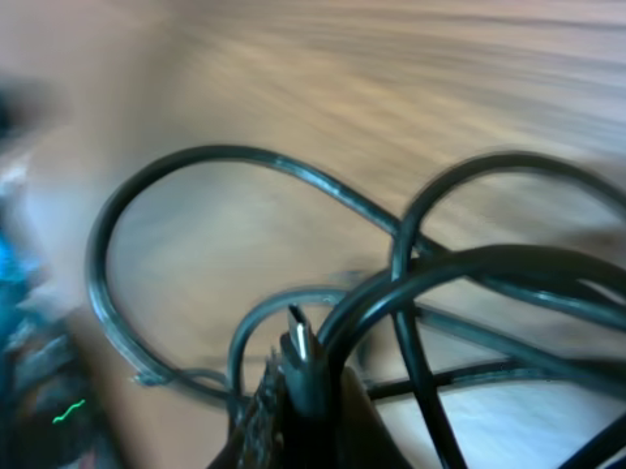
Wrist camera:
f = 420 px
[request] Answer this for the image: pixel 485,391 closer to the camera than pixel 9,396? Reply YES or NO.
[reply] YES
[request] need distance pixel 268,207 to pixel 9,396
Use m. Round it.
[reply] 0.35 meters
[request] How far does the camera sit from pixel 268,207? Use m. Round it.
[reply] 0.23 meters
[request] Pixel 372,134 to pixel 150,78, how far? Use m. Round it.
[reply] 0.23 meters
